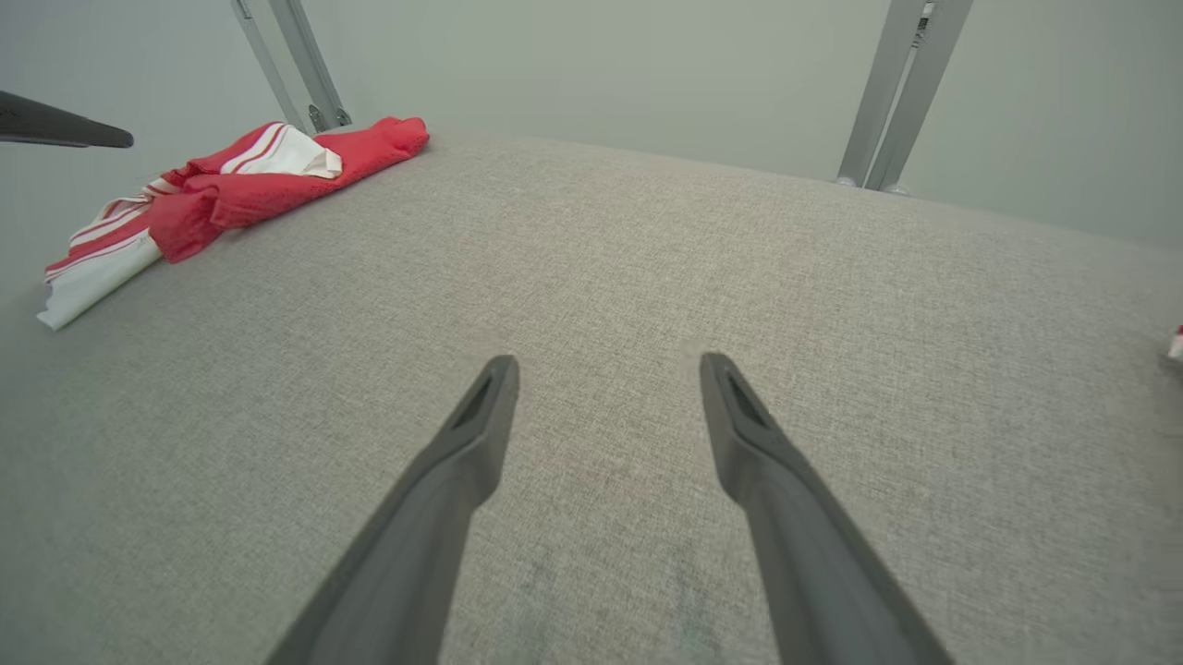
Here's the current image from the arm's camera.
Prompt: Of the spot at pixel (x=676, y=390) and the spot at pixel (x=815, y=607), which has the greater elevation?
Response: spot at pixel (x=815, y=607)

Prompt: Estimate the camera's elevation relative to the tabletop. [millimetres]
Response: 176

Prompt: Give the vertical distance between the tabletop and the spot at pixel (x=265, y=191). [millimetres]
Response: 23

